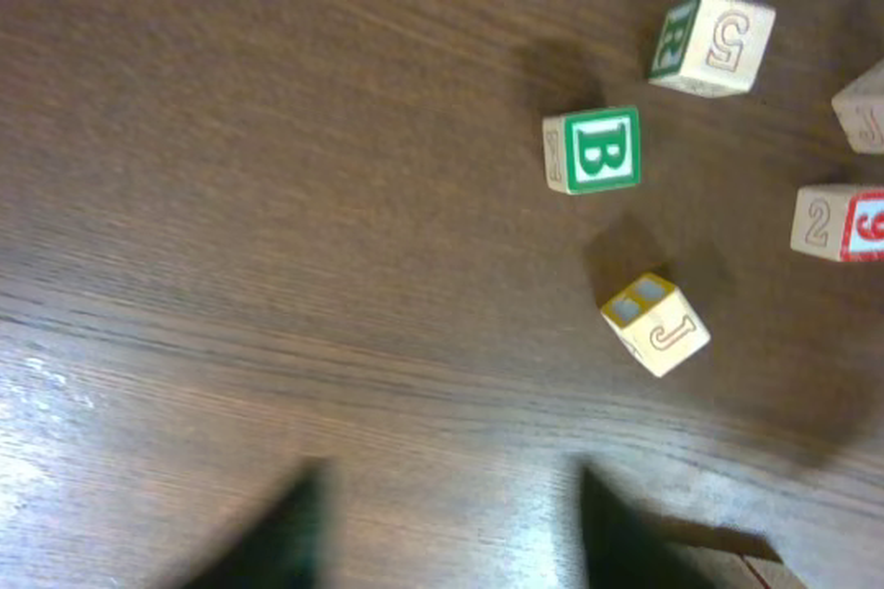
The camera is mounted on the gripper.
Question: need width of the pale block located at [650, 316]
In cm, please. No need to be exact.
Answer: 3

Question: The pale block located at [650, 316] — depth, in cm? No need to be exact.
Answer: 23

